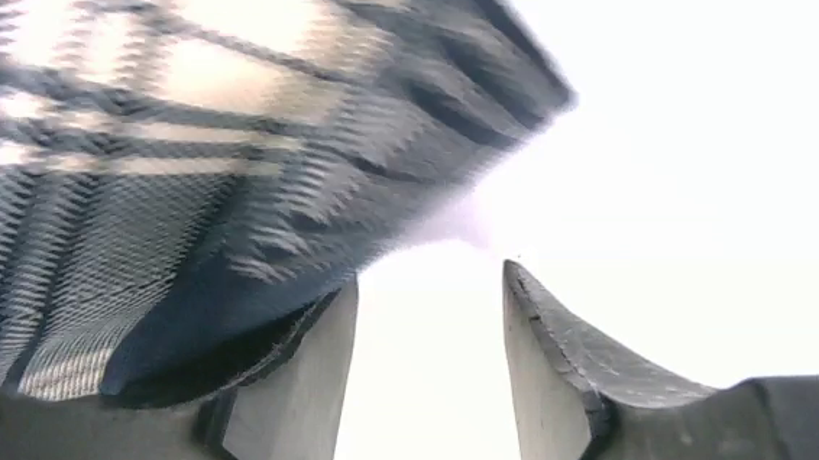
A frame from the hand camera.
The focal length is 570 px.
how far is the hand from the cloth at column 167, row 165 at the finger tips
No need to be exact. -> 3 inches
